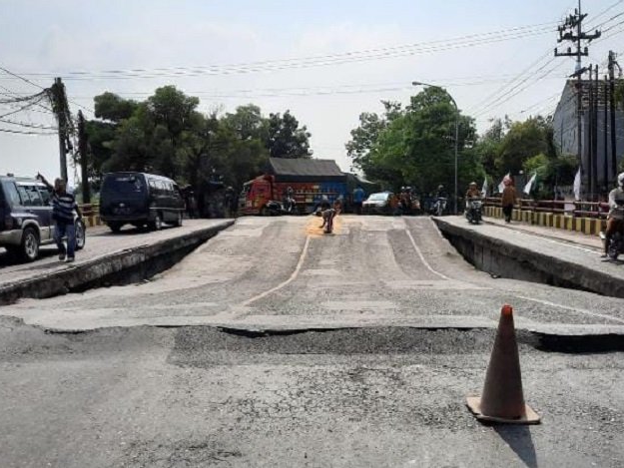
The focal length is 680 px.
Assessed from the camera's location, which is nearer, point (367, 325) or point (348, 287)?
point (367, 325)

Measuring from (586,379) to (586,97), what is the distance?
47407 mm

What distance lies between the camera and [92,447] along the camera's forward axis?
4136 mm

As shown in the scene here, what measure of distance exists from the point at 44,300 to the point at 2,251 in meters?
7.95

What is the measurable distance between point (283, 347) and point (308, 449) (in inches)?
90.5

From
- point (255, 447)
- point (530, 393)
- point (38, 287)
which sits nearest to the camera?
point (255, 447)

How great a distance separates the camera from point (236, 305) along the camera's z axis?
9.11m

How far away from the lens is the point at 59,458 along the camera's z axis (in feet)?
13.1

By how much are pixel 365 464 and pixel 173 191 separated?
84.7 ft

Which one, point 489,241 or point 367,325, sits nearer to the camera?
point 367,325

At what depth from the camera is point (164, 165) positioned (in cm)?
4679

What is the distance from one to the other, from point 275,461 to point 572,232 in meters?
21.4

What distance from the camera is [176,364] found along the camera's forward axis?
19.2ft

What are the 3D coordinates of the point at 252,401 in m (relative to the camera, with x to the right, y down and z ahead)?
(-0.44, 1.23, 4.98)

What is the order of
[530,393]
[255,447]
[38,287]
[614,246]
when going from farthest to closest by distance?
[614,246]
[38,287]
[530,393]
[255,447]

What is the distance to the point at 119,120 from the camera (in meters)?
54.2

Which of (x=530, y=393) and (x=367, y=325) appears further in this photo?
(x=367, y=325)

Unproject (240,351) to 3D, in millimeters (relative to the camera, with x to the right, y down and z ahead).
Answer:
(-671, 1099, 6311)

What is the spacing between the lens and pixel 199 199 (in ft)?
159

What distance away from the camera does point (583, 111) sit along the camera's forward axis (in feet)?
153

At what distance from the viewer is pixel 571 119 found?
59.8 m

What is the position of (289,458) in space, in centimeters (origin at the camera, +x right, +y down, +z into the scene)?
(-14, 134, 404)

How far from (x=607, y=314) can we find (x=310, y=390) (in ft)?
15.1
